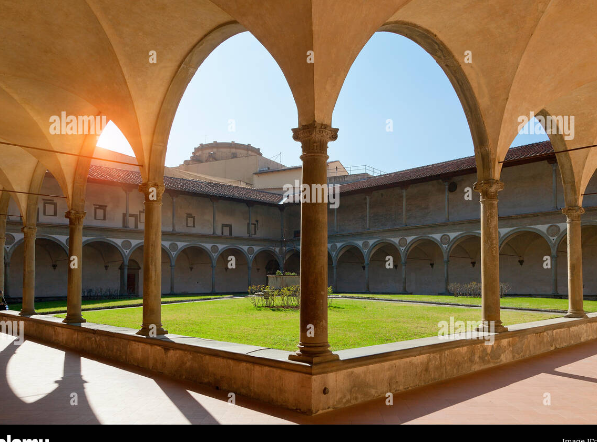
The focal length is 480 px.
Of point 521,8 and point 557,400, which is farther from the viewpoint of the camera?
point 521,8

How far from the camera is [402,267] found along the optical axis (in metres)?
25.9

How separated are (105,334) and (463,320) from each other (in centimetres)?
767

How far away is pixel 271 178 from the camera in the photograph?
4422cm

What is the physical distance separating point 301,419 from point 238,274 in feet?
94.6

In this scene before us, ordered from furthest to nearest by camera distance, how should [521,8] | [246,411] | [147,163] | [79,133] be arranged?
[79,133]
[147,163]
[521,8]
[246,411]

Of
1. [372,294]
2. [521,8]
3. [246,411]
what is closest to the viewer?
[246,411]

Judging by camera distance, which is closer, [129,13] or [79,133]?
[129,13]

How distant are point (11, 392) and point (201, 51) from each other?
523 cm

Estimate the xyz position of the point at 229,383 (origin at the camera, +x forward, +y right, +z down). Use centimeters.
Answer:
(551, -78, 185)

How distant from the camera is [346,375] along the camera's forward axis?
15.9 ft

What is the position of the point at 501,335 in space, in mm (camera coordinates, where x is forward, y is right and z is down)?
(7154, 3062, 1723)

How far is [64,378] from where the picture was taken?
21.5 ft

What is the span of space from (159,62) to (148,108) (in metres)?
0.79

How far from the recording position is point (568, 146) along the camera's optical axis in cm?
1024

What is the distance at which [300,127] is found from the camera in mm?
5036

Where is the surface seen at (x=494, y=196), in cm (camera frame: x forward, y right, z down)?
(745, 308, -39)

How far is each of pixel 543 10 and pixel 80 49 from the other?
22.2ft

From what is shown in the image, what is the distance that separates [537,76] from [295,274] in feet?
40.2

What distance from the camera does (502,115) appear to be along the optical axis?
7597mm

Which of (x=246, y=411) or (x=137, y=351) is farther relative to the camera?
(x=137, y=351)

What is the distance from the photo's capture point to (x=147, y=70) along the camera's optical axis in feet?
24.6

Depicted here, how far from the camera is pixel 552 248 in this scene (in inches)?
816
